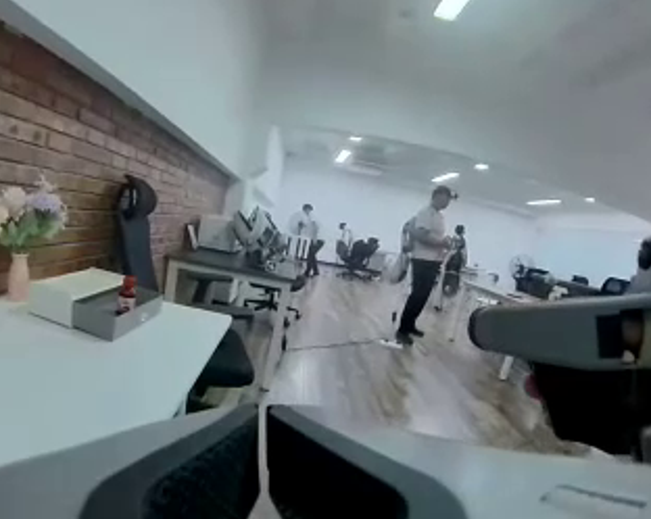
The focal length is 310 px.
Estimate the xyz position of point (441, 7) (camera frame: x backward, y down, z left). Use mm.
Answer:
(-1992, -1875, -951)

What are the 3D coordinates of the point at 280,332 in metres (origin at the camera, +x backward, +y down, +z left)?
(-1.842, 0.440, 0.260)

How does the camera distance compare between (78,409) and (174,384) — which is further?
(174,384)

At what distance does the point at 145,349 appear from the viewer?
1.890ft

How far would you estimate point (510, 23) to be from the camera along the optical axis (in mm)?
2280

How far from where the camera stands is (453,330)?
159.94 inches

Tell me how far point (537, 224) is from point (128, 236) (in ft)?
19.203

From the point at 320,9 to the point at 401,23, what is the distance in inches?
29.98

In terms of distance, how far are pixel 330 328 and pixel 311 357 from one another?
84.7cm

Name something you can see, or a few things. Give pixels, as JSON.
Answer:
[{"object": "box", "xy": [97, 309]}]

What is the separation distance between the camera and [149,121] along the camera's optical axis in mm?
1224

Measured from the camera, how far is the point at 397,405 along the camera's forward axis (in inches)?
81.54

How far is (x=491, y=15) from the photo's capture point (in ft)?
7.329

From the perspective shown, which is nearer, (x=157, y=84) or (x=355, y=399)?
(x=157, y=84)

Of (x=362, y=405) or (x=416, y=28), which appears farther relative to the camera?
(x=416, y=28)

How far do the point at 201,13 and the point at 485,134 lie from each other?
307.2cm

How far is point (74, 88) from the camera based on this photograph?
2.276 ft

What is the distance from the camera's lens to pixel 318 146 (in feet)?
16.193
